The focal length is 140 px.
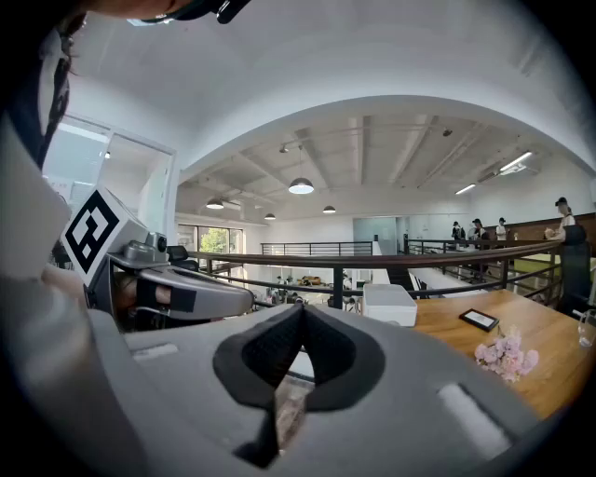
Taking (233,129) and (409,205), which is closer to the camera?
(233,129)

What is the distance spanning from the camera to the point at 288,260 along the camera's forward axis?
100.3cm

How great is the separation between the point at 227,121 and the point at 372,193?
5.840 m

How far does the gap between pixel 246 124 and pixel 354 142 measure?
3.127 metres

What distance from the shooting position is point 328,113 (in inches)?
39.44

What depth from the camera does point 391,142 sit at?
300.9 cm

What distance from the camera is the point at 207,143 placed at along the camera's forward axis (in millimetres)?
1513

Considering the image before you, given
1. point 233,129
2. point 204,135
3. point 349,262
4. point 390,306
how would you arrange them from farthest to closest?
point 204,135
point 233,129
point 349,262
point 390,306

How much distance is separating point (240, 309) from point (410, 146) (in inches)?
194.09

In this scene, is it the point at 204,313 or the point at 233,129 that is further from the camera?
the point at 233,129

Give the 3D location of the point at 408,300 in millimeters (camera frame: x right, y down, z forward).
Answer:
(448, 265, 471)

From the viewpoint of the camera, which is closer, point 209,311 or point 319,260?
point 209,311

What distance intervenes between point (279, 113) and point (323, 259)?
4.482 feet

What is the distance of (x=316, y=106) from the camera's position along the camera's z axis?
0.942 meters

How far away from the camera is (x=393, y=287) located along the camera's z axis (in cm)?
62.3

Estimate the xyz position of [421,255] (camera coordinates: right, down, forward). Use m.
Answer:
(0.745, 0.119, 0.708)

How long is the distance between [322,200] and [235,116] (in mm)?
5161

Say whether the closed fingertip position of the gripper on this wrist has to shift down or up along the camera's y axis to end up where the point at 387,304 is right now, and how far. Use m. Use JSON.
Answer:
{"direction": "down", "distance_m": 0.215}

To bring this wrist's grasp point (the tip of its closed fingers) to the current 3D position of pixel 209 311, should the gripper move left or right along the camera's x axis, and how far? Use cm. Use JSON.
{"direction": "left", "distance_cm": 8.2}

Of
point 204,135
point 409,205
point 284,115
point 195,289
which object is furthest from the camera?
point 409,205

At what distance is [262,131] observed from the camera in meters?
1.234

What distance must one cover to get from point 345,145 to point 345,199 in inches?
108.76

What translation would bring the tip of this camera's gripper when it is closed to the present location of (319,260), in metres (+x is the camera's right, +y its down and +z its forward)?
(0.139, 0.108, 0.824)

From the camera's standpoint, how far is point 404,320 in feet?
1.374

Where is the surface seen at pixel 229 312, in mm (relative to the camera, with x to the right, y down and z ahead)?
(-74, 79, 128)

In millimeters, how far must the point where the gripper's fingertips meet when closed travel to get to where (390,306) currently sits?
540

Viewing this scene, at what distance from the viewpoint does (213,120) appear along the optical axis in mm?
1532
